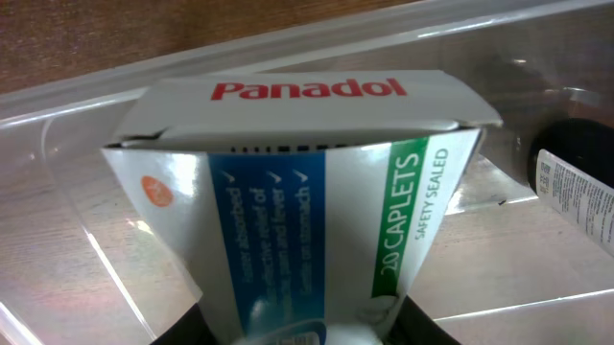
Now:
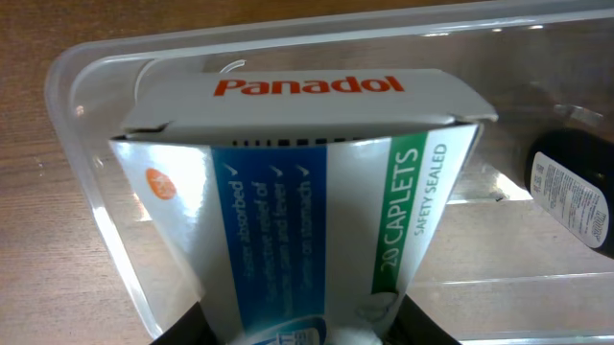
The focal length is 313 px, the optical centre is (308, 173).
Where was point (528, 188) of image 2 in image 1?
[533, 187]
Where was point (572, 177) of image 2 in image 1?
[586, 179]
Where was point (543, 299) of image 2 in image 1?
[553, 300]
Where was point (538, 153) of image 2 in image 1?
[542, 151]
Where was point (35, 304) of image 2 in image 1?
out of view
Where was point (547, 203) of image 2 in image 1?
[557, 206]
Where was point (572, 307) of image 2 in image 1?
[584, 305]
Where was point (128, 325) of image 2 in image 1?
out of view
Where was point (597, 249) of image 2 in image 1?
out of view
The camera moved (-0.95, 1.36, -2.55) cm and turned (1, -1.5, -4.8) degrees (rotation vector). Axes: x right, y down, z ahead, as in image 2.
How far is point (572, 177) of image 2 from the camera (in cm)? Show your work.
In image 1: (586, 179)
Lens distortion: small
With the camera's turn undone = (586, 179) rotated by (-1, 1.5, 4.8) degrees = (600, 209)
Disparity in y = 209 - 177 = 32 px
Pixels from centre = 209 - 173 = 36 px
Depth = (focal length · move down - pixels from centre · move ahead) / disparity = (313 · 1.36 - 36 · (-2.55)) / 32 = (425.68 - (-91.8)) / 32 = 517.48 / 32 = 16.2 cm
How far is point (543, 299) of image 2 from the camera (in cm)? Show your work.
In image 1: (553, 300)
Lens distortion: small
With the camera's turn undone = (553, 300) rotated by (-1, 1.5, 4.8) degrees = (556, 330)
Disparity in y = 330 - 299 = 31 px
Pixels from centre = 330 - 173 = 157 px
Depth = (focal length · move down - pixels from centre · move ahead) / disparity = (313 · 1.36 - 157 · (-2.55)) / 31 = (425.68 - (-400.35)) / 31 = 826.03 / 31 = 26.6 cm
